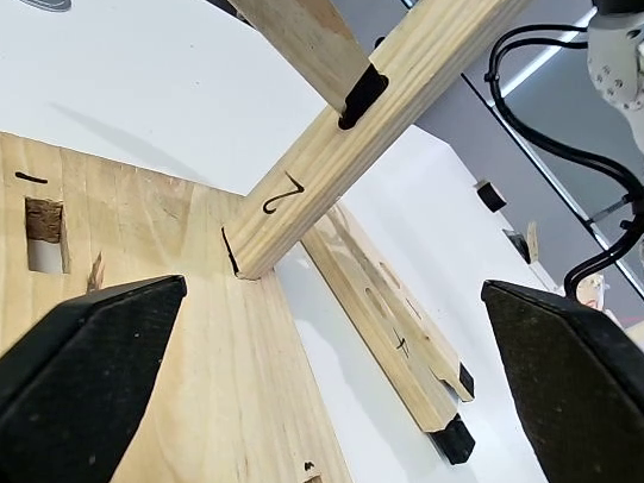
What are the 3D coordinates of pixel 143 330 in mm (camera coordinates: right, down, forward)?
(-39, 20, 81)

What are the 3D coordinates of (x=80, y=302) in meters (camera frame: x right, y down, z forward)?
(-0.045, 0.011, 0.069)

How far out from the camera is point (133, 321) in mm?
77

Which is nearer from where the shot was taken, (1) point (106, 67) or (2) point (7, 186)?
(2) point (7, 186)

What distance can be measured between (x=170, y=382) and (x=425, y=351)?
0.706 feet

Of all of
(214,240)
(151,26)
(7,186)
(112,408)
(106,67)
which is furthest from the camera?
(151,26)

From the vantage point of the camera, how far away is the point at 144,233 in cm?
17.5

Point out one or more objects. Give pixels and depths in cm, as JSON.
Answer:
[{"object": "leg", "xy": [355, 149], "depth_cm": 17.4}]

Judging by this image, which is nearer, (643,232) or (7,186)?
(7,186)

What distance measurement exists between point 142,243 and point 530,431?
0.164m

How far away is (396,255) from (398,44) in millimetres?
294

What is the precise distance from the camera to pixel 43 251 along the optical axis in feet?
0.524

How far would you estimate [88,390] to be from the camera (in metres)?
0.066

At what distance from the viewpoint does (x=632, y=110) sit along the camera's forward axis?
232mm

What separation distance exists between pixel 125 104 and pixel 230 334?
0.190 m

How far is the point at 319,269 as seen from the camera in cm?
30.1

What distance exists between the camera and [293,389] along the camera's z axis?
0.582ft

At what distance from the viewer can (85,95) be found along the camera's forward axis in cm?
24.1
